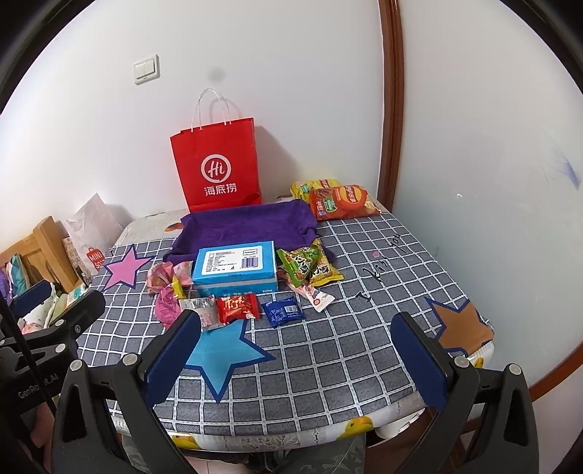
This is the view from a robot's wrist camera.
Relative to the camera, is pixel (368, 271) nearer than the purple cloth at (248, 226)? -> Yes.
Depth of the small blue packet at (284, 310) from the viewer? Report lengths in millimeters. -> Estimated at 366 mm.
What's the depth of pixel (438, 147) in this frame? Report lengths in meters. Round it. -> Looks like 0.51 m.
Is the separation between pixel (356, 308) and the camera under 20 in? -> Yes.
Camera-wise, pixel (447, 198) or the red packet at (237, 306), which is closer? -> The red packet at (237, 306) sits closer.
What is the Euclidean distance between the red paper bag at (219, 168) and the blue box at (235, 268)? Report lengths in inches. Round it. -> Just about 13 in.
